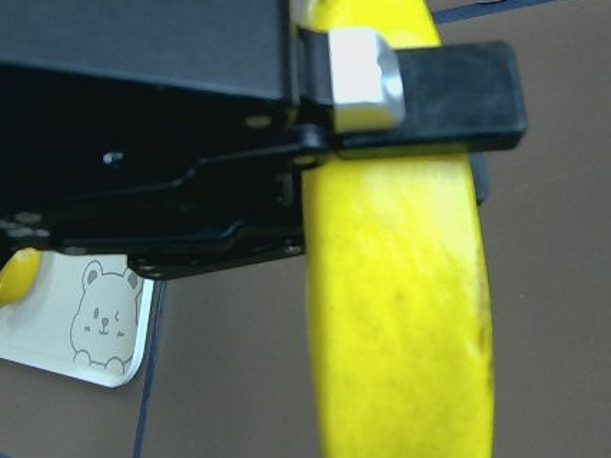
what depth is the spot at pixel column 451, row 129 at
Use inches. Approx. 4.7 in
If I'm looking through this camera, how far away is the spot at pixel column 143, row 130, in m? Approx. 0.109 m
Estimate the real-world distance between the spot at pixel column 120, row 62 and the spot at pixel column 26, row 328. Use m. Approx. 0.704 m
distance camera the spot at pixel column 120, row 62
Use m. Approx. 0.094 m
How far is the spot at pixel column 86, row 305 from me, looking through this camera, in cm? Approx. 66.4 cm
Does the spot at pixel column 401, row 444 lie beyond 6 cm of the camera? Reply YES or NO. YES
